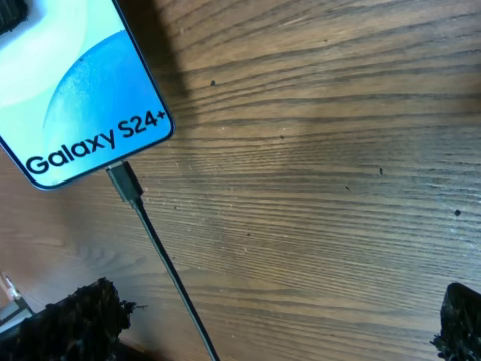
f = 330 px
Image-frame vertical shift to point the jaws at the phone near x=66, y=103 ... Up.
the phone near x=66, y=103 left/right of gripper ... Left.
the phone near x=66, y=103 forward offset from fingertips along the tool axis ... 0.084 m.
